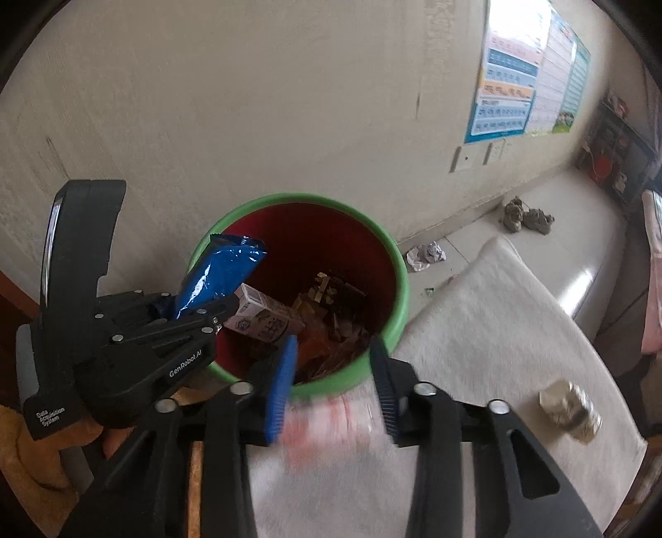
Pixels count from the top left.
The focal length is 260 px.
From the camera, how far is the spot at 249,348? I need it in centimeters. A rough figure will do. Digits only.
34

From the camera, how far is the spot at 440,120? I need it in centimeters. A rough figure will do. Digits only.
44

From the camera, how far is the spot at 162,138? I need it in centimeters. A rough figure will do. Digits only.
24

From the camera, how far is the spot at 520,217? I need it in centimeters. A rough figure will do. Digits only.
83

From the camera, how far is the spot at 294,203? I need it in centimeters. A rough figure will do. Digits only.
31

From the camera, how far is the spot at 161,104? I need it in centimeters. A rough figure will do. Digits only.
21

